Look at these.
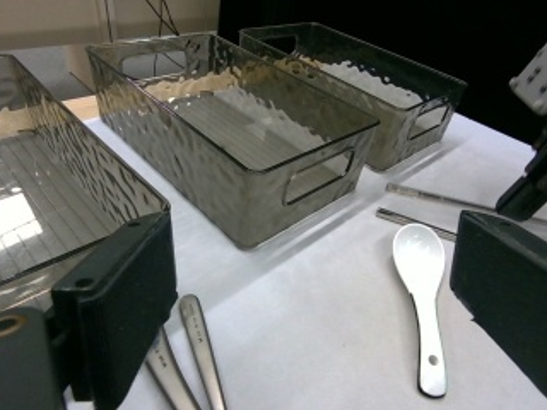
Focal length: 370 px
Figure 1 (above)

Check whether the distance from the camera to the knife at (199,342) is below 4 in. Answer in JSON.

{"value": false}

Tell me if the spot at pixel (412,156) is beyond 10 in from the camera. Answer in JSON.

{"value": true}

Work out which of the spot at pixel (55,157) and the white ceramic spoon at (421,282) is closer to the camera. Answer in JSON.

{"value": "white ceramic spoon at (421,282)"}

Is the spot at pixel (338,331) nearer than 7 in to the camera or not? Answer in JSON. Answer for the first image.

{"value": false}

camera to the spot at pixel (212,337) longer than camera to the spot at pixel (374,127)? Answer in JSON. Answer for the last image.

{"value": false}

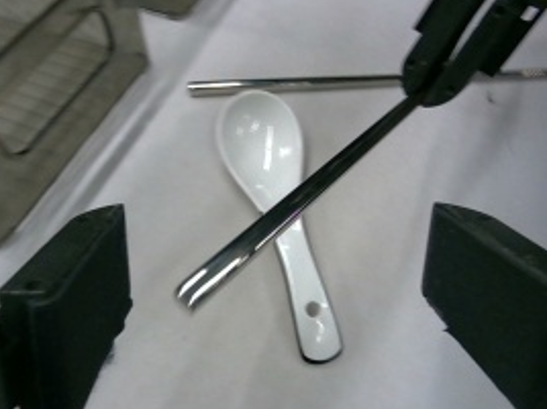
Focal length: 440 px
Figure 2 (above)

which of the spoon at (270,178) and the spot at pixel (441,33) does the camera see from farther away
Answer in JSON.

{"value": "spoon at (270,178)"}

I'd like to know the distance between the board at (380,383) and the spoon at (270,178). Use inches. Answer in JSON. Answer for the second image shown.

{"value_in": 4.0}

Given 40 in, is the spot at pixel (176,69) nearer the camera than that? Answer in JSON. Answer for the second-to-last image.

{"value": true}

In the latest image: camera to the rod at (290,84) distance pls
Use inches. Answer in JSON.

{"value_in": 10.4}

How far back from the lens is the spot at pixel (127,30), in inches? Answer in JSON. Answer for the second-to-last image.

{"value_in": 51.2}

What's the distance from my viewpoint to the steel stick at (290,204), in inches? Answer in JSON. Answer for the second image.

{"value_in": 5.4}

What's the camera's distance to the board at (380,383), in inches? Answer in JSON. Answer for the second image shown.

{"value_in": 6.9}

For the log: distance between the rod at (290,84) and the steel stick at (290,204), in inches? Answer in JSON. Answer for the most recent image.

{"value_in": 5.8}

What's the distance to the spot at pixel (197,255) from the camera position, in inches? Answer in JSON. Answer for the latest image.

{"value_in": 8.0}

